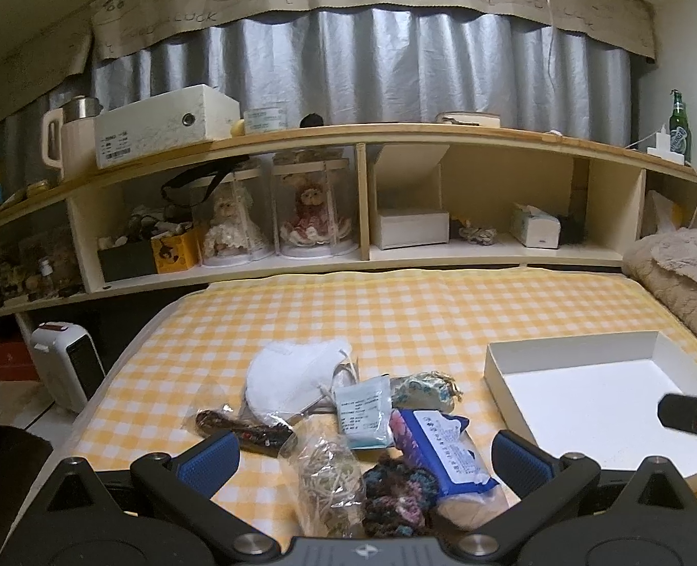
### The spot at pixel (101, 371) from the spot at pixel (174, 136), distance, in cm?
Roughly 55.0 centimeters in a straight line.

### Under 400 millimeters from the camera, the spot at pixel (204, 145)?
No.

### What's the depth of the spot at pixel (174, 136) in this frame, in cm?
It's roughly 66.4 centimeters from the lens.

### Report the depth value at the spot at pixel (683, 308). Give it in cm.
Depth: 56.6 centimeters.

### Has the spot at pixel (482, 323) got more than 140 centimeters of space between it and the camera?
No.

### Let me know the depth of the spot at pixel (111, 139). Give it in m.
Its depth is about 0.650 meters.

